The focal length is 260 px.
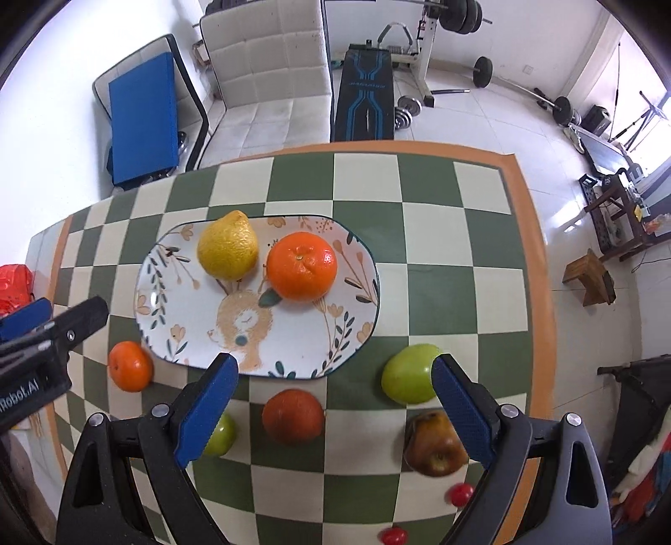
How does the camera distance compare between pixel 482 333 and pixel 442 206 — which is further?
pixel 442 206

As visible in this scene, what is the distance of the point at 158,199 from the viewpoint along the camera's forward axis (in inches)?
11.95

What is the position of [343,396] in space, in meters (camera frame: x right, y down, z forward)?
(0.010, 0.108, 0.234)

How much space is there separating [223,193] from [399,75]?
6.023 ft

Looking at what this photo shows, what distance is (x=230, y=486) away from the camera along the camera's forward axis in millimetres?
211

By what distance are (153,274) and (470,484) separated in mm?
445

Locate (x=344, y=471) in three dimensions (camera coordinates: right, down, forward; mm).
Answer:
(11, 190, 214)

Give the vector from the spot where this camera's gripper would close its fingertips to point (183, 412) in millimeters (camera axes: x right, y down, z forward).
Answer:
(-50, 6, -62)

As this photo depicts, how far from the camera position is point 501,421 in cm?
6.1

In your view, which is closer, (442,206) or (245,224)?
(245,224)

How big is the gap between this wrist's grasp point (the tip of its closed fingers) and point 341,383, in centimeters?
12.3

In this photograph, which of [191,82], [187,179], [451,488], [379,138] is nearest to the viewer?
[451,488]

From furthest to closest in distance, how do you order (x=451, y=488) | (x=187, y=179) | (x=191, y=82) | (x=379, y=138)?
(x=379, y=138) > (x=191, y=82) > (x=187, y=179) > (x=451, y=488)

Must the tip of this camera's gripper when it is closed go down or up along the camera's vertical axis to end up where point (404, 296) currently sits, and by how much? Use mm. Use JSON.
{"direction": "up", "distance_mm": 24}

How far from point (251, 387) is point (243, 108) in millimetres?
918

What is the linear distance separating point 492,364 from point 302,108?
867 millimetres

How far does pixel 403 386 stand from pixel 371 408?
54mm

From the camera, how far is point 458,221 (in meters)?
0.270

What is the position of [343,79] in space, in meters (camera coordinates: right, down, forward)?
(0.059, -1.111, 1.079)

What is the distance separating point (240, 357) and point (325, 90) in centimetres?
86.5

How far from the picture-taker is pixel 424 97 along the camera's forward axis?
120.9cm

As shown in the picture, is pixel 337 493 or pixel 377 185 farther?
pixel 377 185

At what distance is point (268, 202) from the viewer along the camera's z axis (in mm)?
287

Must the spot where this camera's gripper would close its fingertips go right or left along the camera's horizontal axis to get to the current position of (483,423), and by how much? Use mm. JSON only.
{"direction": "right", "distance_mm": 46}

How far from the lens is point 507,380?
224 mm

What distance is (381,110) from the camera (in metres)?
1.044

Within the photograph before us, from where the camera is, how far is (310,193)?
0.941 ft
